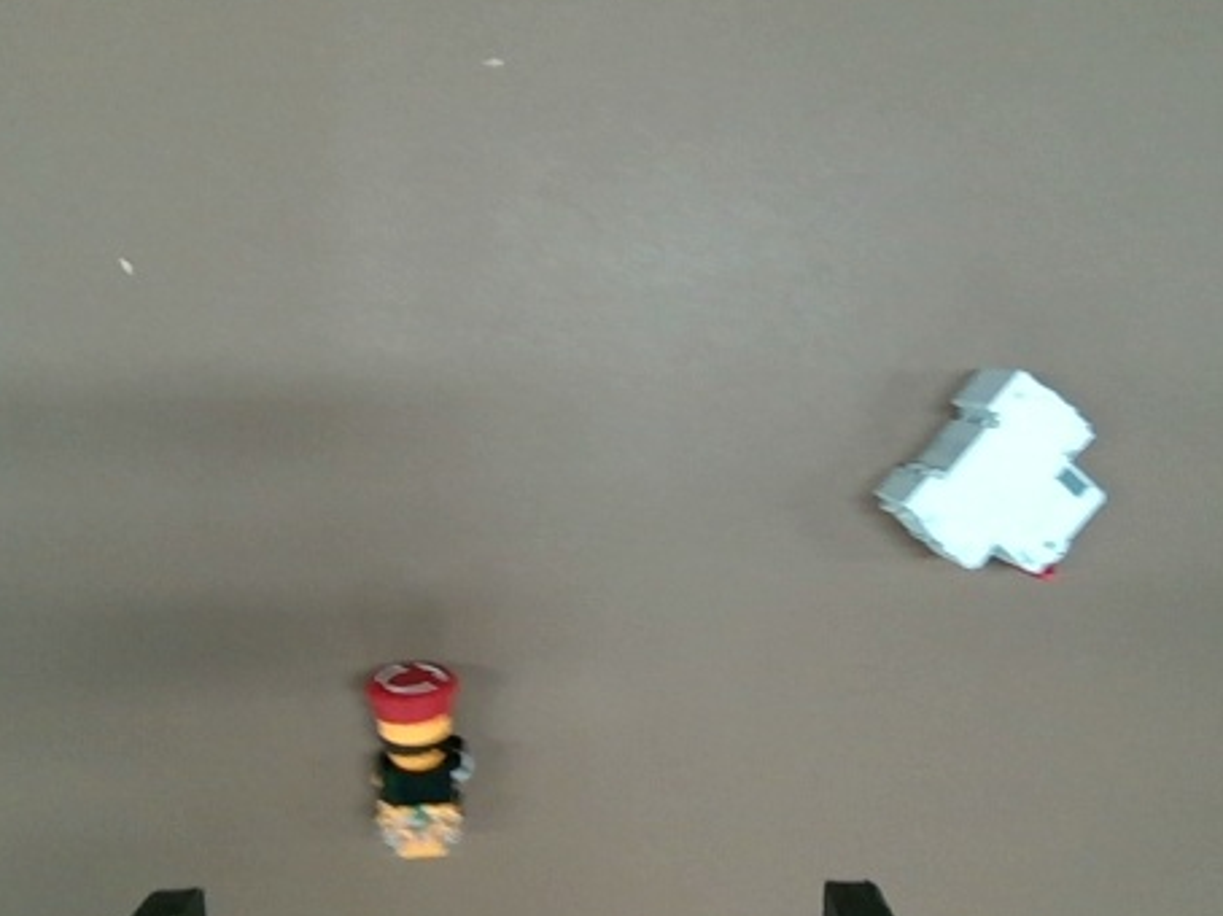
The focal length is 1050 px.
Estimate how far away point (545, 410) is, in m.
0.440
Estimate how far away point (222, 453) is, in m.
0.431
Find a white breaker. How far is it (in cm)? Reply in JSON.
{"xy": [995, 472], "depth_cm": 42.8}
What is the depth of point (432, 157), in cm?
41.8
